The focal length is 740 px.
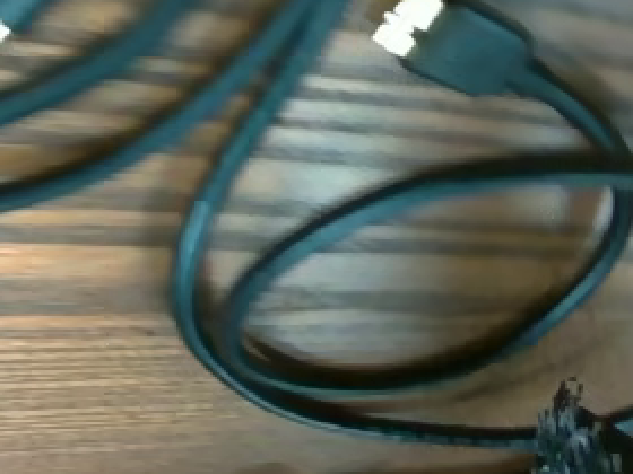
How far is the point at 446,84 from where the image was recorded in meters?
0.137

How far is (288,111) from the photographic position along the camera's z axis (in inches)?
5.27

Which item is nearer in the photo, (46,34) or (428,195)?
(46,34)

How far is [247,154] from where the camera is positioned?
13.7 centimetres

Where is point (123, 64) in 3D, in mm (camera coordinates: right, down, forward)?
(-32, -29, 117)

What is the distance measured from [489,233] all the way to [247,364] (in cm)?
6.5

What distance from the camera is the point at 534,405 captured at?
237 millimetres

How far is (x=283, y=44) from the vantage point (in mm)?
122

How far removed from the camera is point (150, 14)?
11.3 centimetres

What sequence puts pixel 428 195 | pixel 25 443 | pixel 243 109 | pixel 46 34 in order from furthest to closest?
pixel 25 443 > pixel 428 195 > pixel 243 109 > pixel 46 34

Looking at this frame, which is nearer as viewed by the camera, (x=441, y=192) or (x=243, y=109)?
(x=243, y=109)

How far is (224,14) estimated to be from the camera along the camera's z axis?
11.7cm

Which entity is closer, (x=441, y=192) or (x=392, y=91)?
(x=392, y=91)

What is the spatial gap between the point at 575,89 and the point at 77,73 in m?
0.097

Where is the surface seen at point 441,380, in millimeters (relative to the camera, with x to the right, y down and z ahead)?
(34, 39, 208)

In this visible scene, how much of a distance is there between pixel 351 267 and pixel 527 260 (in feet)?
0.153

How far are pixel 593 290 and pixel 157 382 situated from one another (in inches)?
4.54

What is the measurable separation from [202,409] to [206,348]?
0.094 feet

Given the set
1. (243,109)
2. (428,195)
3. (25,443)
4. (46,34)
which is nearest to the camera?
(46,34)

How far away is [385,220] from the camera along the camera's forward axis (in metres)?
0.161

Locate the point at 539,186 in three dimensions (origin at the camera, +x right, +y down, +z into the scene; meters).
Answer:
(0.049, -0.012, 0.166)

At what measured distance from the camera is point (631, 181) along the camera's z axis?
0.172 metres

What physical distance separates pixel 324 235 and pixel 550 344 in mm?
89
